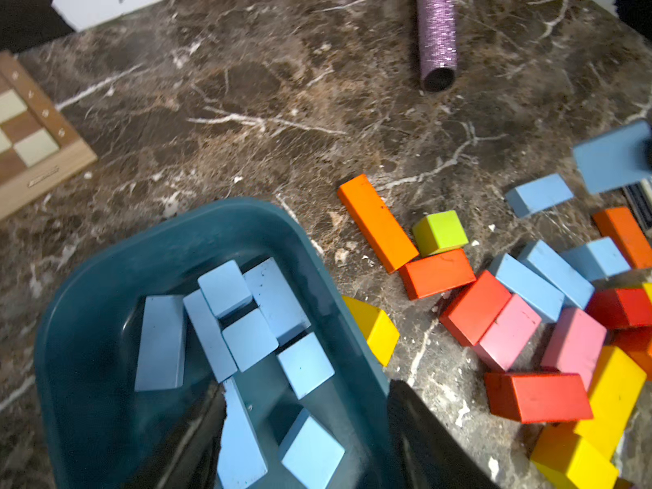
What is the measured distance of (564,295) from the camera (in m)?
0.27

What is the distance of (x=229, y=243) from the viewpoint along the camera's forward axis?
0.722 feet

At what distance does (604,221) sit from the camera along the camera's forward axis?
12.37 inches

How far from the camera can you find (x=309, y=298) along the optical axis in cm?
21.2

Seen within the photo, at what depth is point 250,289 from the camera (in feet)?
0.70

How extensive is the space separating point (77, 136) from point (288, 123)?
0.19 m

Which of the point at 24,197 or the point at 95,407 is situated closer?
the point at 95,407

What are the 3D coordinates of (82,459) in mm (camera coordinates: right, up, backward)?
(-126, -104, -133)

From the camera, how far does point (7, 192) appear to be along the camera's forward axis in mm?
196

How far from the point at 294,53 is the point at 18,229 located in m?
0.33

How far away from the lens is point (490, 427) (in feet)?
0.77

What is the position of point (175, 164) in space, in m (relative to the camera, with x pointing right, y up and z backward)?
(-0.148, 0.074, -0.254)

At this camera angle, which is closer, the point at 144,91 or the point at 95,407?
the point at 95,407

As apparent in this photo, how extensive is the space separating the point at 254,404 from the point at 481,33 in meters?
0.52

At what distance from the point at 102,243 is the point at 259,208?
151mm

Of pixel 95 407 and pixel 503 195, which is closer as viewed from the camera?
pixel 95 407

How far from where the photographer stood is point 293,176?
0.27 metres

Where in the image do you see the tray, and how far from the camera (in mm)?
(86, 338), 164 mm
